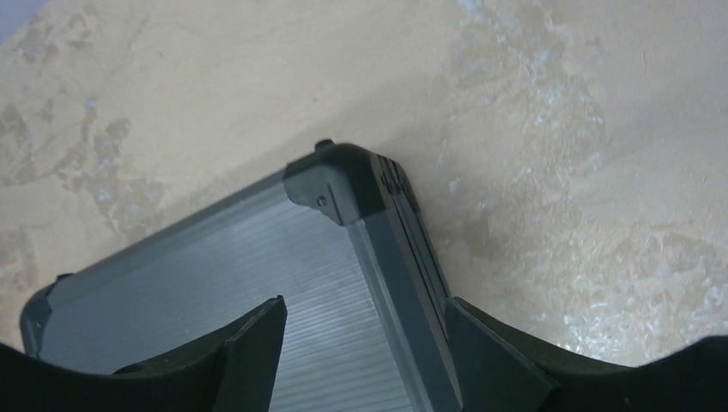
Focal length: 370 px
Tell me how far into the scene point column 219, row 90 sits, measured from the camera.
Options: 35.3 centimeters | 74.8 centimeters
35.3 centimeters
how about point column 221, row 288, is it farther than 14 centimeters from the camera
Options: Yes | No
Yes
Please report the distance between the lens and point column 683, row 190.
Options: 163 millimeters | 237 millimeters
237 millimeters
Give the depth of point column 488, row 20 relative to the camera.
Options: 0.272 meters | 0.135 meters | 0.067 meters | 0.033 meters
0.272 meters
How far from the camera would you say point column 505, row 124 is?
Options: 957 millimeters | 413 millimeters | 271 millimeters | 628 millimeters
271 millimeters
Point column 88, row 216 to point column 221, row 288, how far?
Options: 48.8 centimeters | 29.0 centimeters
29.0 centimeters
